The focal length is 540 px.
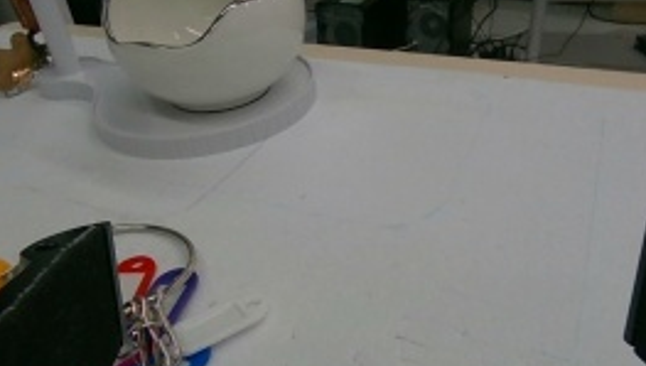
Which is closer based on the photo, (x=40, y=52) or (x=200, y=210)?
(x=200, y=210)

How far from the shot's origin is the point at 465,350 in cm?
20.5

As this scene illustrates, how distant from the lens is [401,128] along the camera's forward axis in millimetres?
356

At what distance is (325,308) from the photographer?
0.230 meters

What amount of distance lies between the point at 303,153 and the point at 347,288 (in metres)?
0.124

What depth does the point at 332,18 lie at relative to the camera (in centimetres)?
164.7

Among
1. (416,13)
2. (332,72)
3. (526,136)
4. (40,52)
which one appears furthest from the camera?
(416,13)

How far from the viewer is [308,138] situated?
0.356 m

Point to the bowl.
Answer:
(202,25)

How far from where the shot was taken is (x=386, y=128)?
0.357 metres

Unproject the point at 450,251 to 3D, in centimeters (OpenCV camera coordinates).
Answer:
(6.1, 3.3, 25.4)

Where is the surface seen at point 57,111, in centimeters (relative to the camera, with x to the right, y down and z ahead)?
(-21.3, -5.7, 43.1)

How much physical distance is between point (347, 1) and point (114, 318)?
65.73 inches

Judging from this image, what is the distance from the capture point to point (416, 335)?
0.213 meters

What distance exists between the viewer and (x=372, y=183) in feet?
1.005

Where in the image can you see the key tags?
(133, 320)

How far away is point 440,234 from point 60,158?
262mm

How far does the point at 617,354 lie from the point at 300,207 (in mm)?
164

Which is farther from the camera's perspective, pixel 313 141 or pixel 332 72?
pixel 332 72
